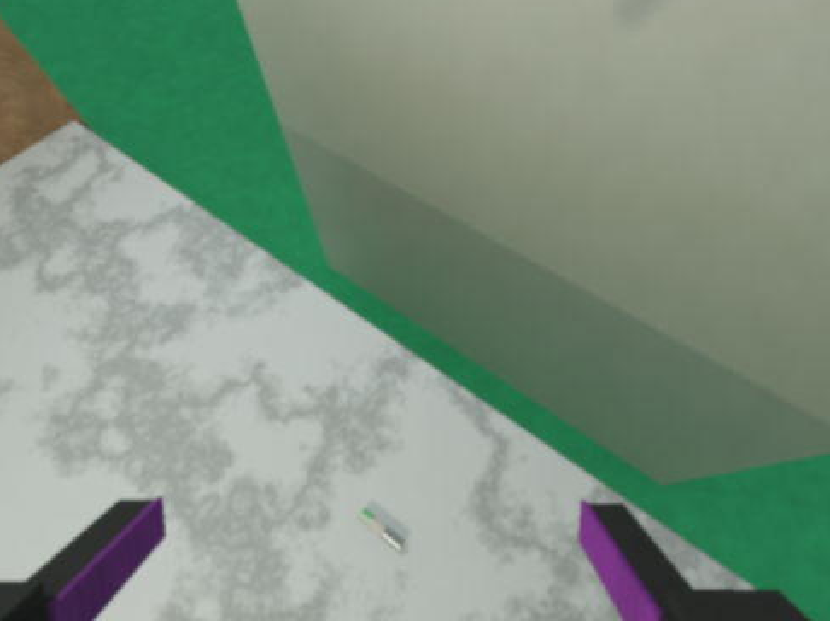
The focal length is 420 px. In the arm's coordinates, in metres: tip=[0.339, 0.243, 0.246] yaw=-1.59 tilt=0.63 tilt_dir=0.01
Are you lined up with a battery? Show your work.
Battery: pixel (381, 529)
Spot straight below the gripper: (406, 527)
Gap right in the image ≈ -0.021 m
Gap up in the image ≈ -0.002 m
Image right, in the arm's axes = (cos(yaw), sin(yaw)) = (cos(-1.59), sin(-1.59)) = (-0.019, -1.000)
Image up, in the arm's axes = (-sin(yaw), cos(yaw)) = (1.000, -0.019)
Move = gap right · image right + gap up · image up = -0.021 · (-0.019, -1.000) + (-0.002) · (1.000, -0.019) = (-0.002, 0.021) m
New position = tip + move = (0.339, 0.243) + (-0.002, 0.021) = (0.337, 0.264) m
Length of the move = √((-0.002)² + 0.021²) = 0.021 m
Lined up (within 0.02 m)? 0.021 ≥ 0.02, so no
